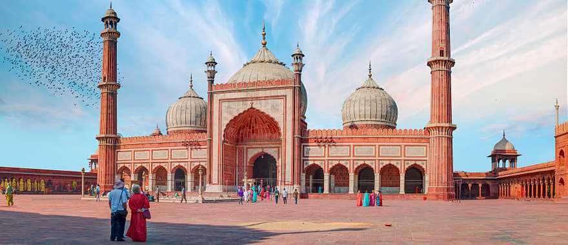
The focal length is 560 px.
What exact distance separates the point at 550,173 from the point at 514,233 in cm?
2584

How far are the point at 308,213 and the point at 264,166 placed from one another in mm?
24562

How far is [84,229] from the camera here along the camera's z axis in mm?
11609

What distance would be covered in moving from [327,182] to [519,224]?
80.2 feet

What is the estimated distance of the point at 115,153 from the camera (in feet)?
144

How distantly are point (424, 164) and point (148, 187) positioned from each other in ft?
71.1

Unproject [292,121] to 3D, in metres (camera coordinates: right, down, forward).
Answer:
(0.55, -0.07, 37.69)

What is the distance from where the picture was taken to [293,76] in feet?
145

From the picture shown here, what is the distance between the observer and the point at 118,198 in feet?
32.3

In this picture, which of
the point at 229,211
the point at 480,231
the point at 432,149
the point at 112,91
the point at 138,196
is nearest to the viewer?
the point at 138,196

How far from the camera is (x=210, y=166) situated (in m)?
39.2

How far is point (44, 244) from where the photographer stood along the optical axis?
8.92m

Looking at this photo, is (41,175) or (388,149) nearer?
(388,149)

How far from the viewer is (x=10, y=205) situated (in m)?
20.7

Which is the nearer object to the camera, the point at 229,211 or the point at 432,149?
the point at 229,211

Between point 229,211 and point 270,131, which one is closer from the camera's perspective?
point 229,211

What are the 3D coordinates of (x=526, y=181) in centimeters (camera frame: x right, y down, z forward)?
(1674, 408, 3847)

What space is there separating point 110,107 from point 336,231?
114ft

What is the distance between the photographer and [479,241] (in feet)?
32.0

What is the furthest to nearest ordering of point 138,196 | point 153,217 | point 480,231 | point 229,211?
1. point 229,211
2. point 153,217
3. point 480,231
4. point 138,196

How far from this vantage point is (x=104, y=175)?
4291 centimetres

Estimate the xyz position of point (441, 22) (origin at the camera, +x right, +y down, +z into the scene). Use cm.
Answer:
(1020, -645, 3600)

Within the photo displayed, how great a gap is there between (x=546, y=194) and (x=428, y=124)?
8304 mm
